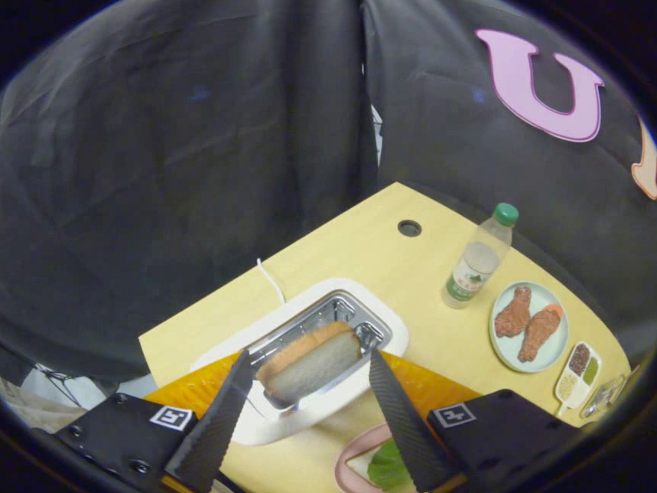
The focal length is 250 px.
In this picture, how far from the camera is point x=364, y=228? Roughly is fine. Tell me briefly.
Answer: Point x=364, y=228 sits 57cm from the camera.
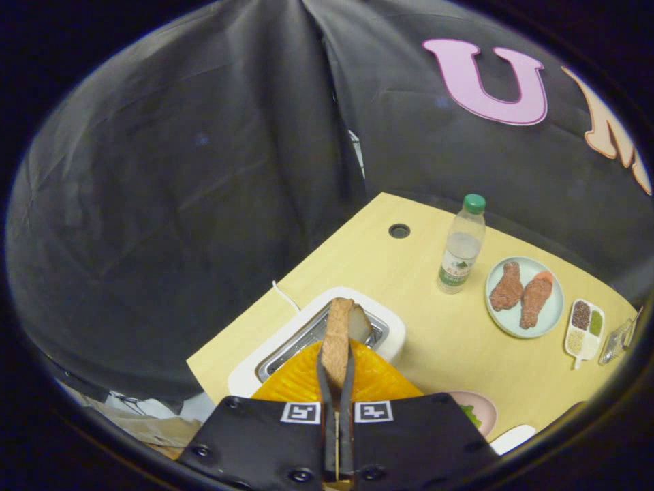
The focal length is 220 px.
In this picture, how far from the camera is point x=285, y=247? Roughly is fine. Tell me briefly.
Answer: Point x=285, y=247 sits 73cm from the camera.
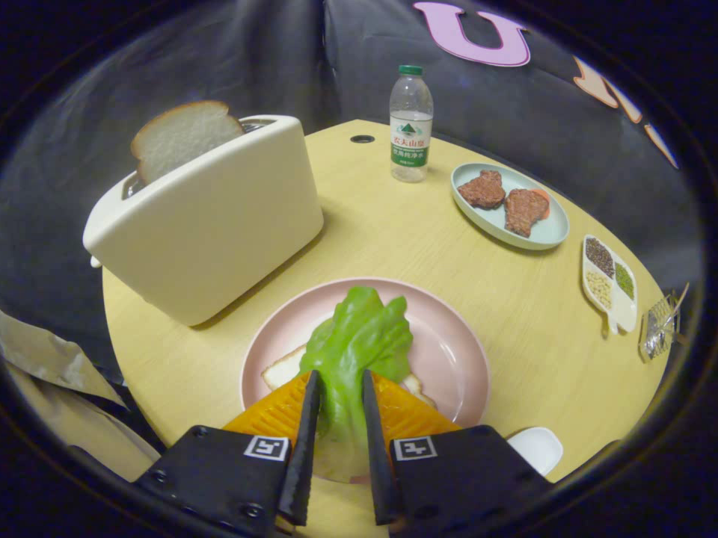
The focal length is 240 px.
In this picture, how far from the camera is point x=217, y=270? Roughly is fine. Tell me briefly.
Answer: Point x=217, y=270 sits 20cm from the camera.
